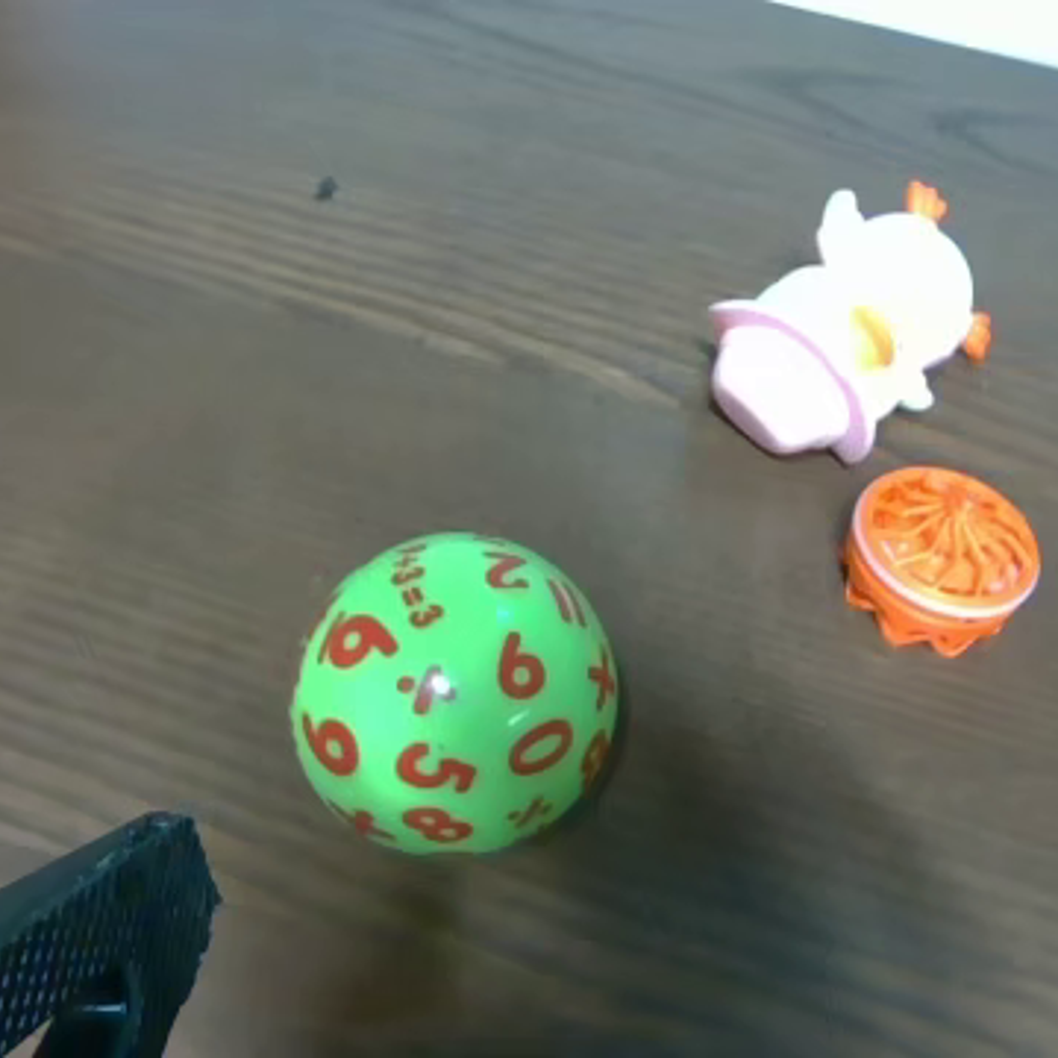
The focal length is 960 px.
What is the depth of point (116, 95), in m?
0.389
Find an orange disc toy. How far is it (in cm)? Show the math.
Pixel: (941, 542)
Edge pixels: (862, 498), (1006, 618)
Apparent size = sqrt((1006 - 862)**2 + (618 - 498)**2) = 187 px
Physical size ~ 5.0 cm
Depth = focal length * physical size / apparent size = 960 * 5.0 / 187 = 25.7 cm
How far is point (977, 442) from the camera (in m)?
0.324
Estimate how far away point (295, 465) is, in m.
0.278
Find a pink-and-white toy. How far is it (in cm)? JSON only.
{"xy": [830, 348], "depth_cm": 27.4}
